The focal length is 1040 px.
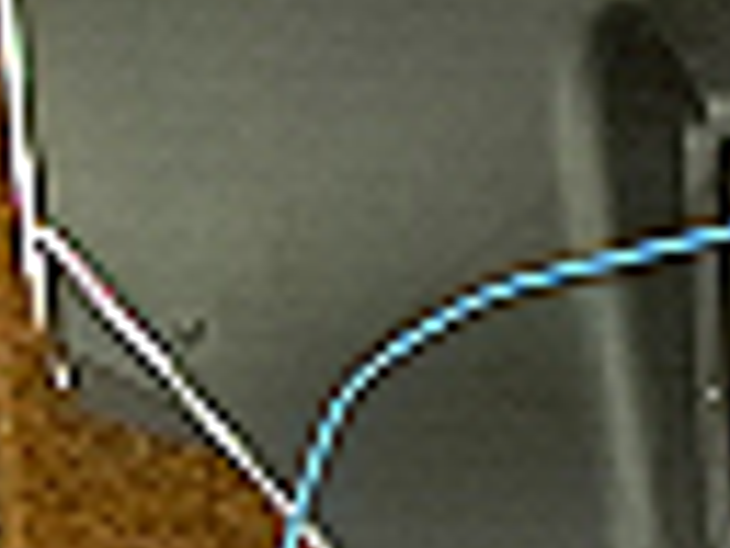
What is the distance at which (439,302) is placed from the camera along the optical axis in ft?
1.244

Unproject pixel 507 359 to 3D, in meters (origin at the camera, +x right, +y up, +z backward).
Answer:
(0.052, -0.031, -0.375)

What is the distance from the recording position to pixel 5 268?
673mm

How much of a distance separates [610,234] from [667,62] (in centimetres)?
6.9

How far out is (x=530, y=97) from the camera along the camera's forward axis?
1.249ft

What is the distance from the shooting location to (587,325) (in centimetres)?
37.2

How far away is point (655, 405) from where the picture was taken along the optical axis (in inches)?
14.59

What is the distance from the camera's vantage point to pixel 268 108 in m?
0.382

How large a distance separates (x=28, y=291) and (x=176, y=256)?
12.66 inches

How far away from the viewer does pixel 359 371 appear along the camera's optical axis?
1.244 feet

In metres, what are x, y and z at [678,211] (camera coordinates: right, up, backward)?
(0.112, 0.023, -0.359)

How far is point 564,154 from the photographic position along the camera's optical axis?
37.9cm

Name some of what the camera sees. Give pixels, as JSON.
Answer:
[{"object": "blue cable", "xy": [564, 279]}]

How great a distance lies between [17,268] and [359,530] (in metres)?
0.369
